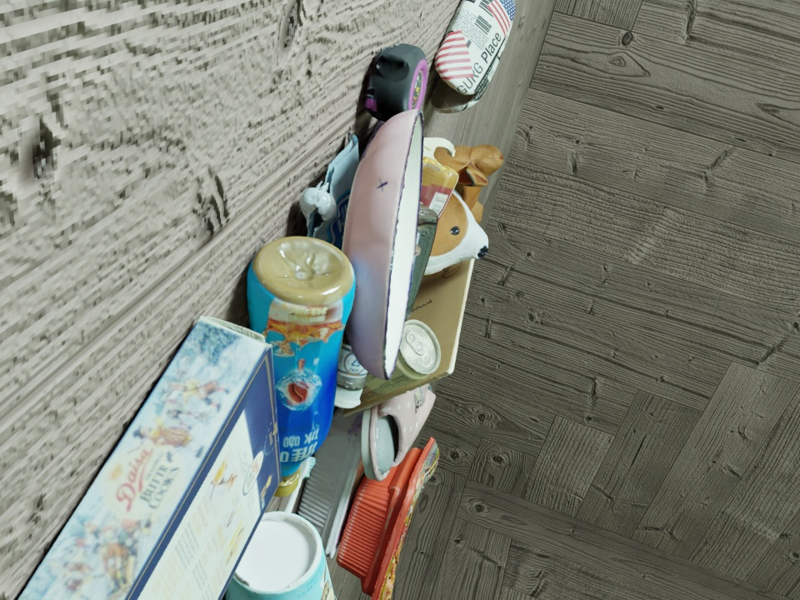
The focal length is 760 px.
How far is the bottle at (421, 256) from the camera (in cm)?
68.6
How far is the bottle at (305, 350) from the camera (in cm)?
51.8
